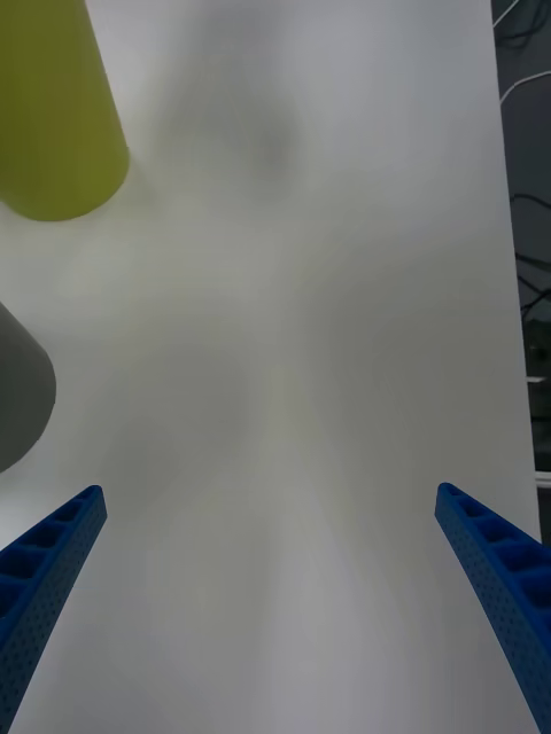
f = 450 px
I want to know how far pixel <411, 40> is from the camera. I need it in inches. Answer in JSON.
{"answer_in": 23.8}

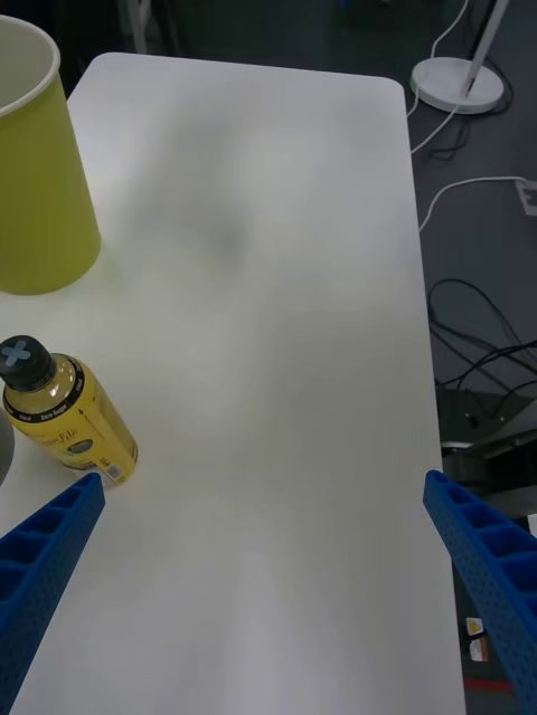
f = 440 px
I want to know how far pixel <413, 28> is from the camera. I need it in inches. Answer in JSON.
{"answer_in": 105.1}

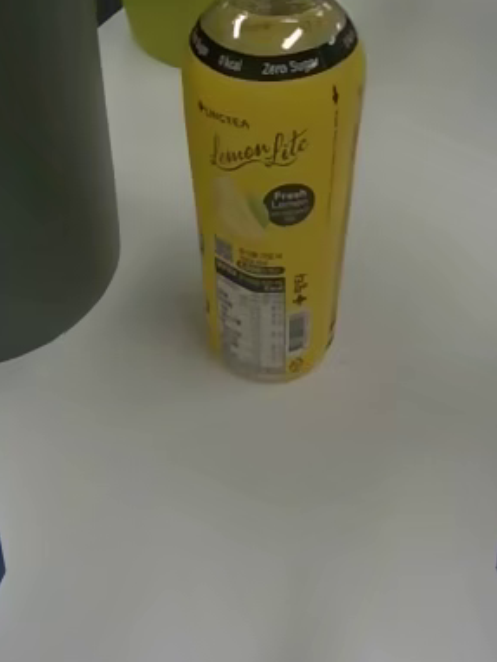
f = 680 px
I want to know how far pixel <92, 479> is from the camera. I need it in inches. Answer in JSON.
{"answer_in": 12.1}

